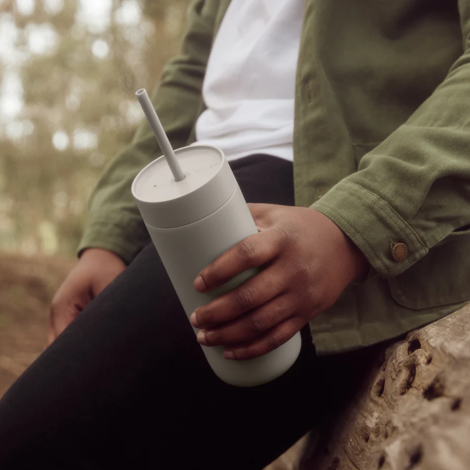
Query: Set the gripper width for the tumbler lid: how wide is it?
(a) 3.7 centimetres (b) 1.8 centimetres (c) 0.9 centimetres (d) 7.6 centimetres
Result: d
Query: What does the white straw measure across? Report lengths in cm.
Result: 0.8 centimetres
Query: I need to know which is nearer the camera, the tumbler lid or the jacket cuff located at 372,226.
(a) the jacket cuff (b) the tumbler lid
Result: b
